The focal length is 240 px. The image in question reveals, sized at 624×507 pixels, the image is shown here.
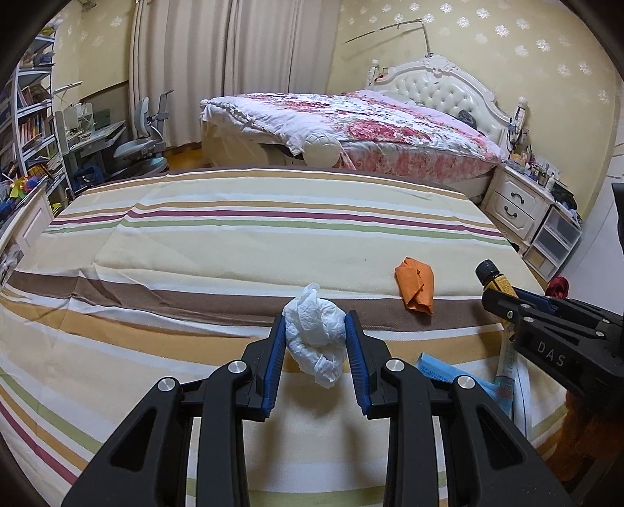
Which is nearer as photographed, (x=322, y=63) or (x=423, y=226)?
(x=423, y=226)

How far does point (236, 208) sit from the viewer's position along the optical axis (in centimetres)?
26.0

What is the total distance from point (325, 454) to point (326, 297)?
0.111 meters

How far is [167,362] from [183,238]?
0.131 m

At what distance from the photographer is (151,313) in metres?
0.146

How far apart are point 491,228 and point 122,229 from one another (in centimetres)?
50.6

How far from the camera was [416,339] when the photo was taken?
0.157 m

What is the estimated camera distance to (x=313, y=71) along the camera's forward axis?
235.1 cm

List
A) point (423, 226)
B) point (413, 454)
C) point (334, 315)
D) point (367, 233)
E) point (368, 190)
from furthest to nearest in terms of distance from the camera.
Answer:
point (368, 190)
point (423, 226)
point (367, 233)
point (334, 315)
point (413, 454)

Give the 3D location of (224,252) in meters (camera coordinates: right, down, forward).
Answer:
(-0.082, -0.008, 0.204)

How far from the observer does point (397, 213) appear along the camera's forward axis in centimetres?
28.5

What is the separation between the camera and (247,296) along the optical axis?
0.172 meters

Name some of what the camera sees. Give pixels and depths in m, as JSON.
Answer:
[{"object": "crumpled white tissue", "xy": [316, 332], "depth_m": 0.108}]

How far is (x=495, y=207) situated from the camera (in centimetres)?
140.3

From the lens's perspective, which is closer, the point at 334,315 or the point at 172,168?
the point at 334,315

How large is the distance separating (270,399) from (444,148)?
1124 mm

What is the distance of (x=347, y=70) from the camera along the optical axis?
8.047ft

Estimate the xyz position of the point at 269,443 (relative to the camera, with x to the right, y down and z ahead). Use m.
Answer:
(-0.025, 0.098, 0.100)
